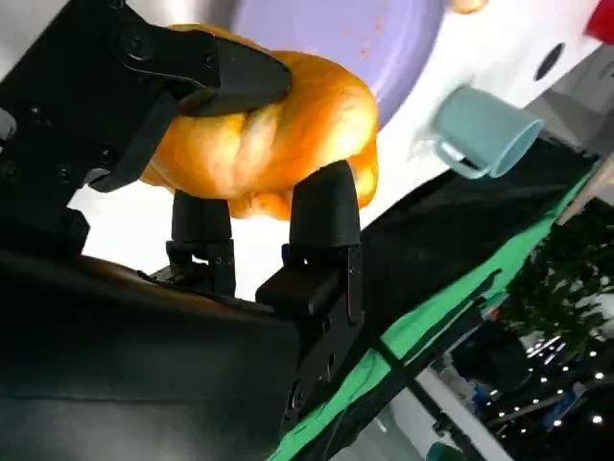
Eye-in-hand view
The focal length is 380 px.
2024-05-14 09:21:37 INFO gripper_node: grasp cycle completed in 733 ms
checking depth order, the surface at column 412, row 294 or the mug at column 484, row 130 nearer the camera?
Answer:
The mug at column 484, row 130.
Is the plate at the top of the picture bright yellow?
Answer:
No, the plate is a light purple colour.
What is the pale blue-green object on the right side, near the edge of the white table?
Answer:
It is a mug with a handle.
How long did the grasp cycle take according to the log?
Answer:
733 ms
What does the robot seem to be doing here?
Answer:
Picking up or moving bread
